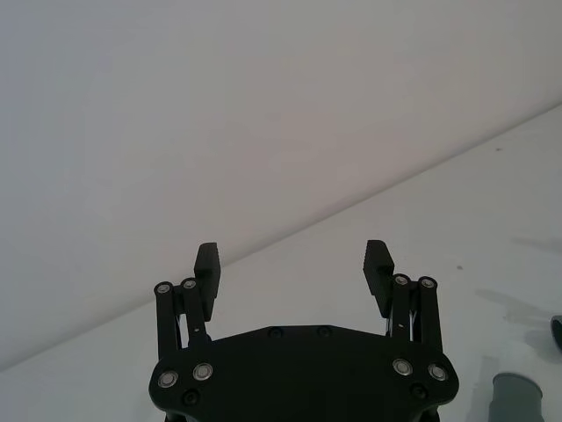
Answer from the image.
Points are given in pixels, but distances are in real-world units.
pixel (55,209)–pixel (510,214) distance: 17.2 inches
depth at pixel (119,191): 12.1 inches
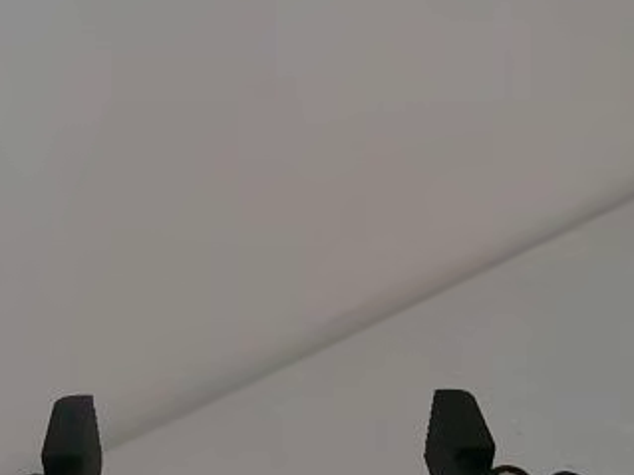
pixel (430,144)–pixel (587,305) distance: 5.0 inches
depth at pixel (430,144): 18.1 inches
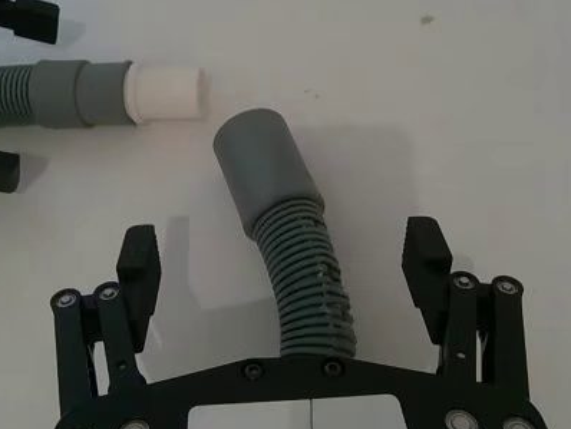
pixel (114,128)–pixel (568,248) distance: 6.3 inches
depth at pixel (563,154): 7.3 inches
